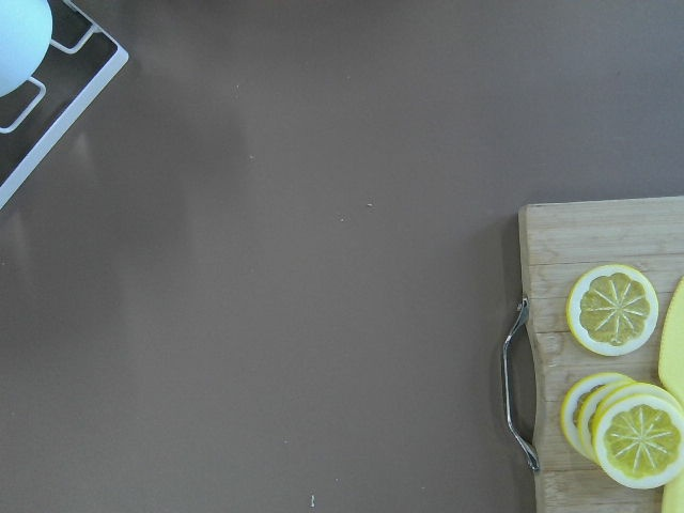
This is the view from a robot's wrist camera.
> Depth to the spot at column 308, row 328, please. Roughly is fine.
348 millimetres
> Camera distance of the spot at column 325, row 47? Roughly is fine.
358 millimetres
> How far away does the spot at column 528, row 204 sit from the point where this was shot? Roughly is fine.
333 millimetres
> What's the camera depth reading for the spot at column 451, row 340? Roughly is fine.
344 millimetres
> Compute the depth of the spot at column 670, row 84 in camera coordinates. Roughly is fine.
348 millimetres
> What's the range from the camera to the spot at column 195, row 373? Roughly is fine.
349 millimetres
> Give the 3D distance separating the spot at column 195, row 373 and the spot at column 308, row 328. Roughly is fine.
86 millimetres
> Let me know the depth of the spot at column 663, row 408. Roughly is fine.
305 millimetres
